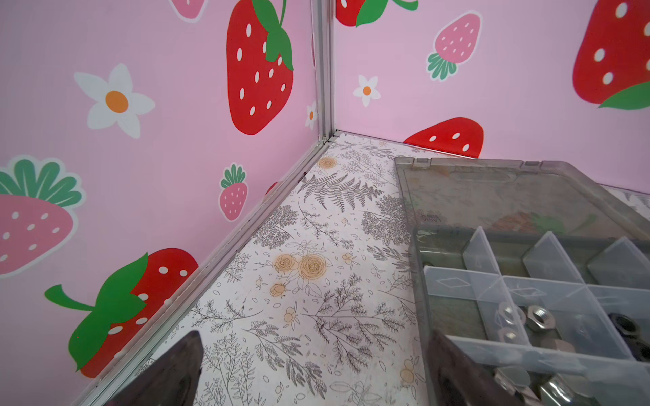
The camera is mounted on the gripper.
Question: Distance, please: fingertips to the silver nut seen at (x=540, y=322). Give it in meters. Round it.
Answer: 0.29

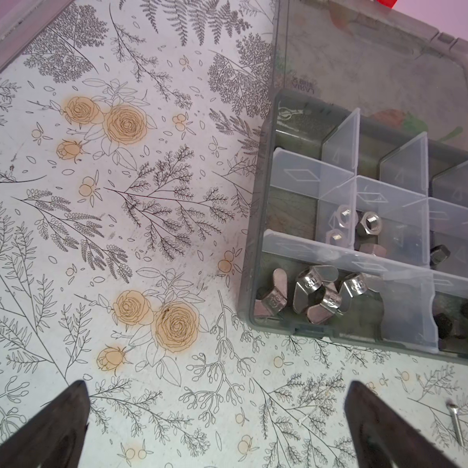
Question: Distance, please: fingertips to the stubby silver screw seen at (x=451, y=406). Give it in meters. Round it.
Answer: 0.30

